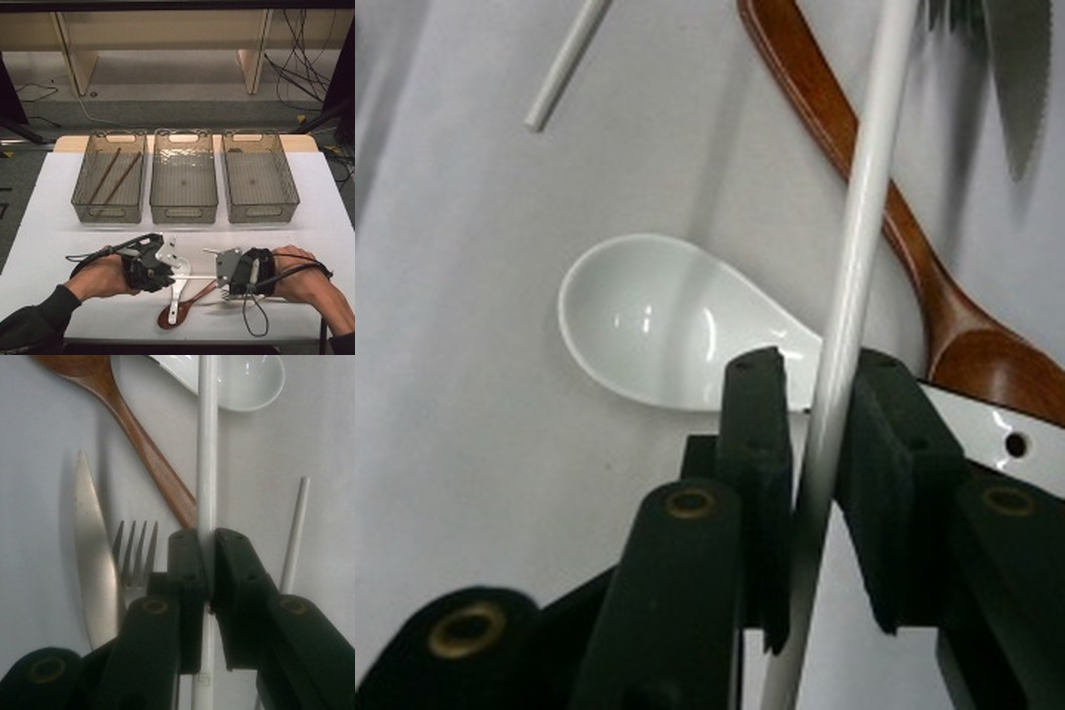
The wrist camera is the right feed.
Query: Compute the depth of the wooden spoon @ x=956, y=323 in camera coordinates.
(A) 0.604 m (B) 0.307 m (C) 0.156 m
Result: C
Query: Compute the depth of pixel x=475, y=48 in camera coordinates.
(A) 0.202 m (B) 0.095 m (C) 0.044 m
Result: A
Query: Compute the depth of pixel x=1010, y=122 in camera coordinates.
(A) 0.041 m (B) 0.156 m (C) 0.080 m
Result: B
Query: Compute the depth of pixel x=694, y=81 in camera coordinates.
(A) 0.190 m (B) 0.354 m
Result: A
Query: Compute the depth of pixel x=1004, y=426 in camera coordinates.
(A) 0.143 m (B) 0.236 m
Result: A
